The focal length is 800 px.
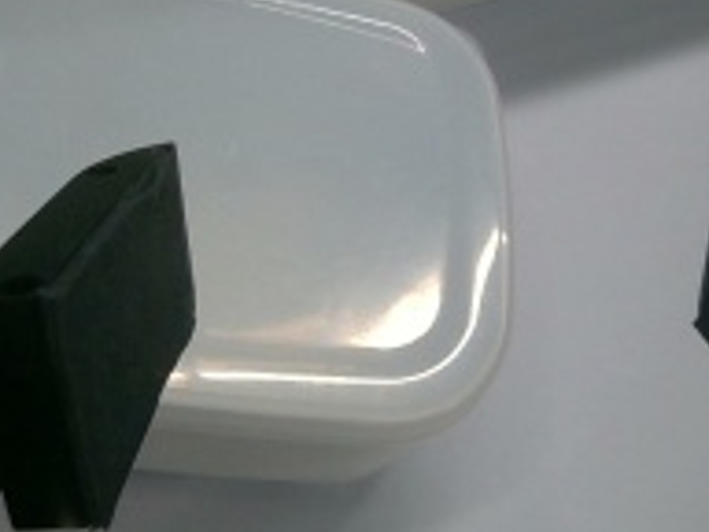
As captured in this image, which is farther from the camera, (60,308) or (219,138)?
(219,138)

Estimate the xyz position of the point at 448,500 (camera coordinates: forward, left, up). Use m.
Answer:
(0.207, -0.024, -0.060)

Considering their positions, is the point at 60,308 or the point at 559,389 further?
the point at 559,389

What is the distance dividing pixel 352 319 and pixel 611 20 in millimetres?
218

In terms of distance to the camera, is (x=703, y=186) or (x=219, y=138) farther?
(x=703, y=186)

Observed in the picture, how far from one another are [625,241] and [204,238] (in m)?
0.16

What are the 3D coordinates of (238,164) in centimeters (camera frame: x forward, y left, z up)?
(16.6, 2.4, 2.1)

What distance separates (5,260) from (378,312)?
0.09 meters

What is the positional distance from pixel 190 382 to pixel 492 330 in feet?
0.20

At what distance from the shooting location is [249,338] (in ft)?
0.49

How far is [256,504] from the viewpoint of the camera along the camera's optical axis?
19.6cm

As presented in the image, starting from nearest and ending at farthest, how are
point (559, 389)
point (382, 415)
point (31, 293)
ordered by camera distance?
point (31, 293) → point (382, 415) → point (559, 389)

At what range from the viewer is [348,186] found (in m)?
0.17

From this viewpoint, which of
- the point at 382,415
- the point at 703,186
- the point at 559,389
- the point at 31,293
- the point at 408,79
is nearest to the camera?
the point at 31,293

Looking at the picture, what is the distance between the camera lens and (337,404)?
0.15 metres

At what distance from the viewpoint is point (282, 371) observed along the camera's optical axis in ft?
0.49

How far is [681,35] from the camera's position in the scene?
319 mm

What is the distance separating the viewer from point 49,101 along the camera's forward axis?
163mm

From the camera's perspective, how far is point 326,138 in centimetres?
17.4

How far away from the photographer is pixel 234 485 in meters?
0.20

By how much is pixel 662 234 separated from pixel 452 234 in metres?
0.13

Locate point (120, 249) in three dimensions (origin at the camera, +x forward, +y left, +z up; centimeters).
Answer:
(8.5, 2.4, 0.2)

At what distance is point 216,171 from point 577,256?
0.14 metres
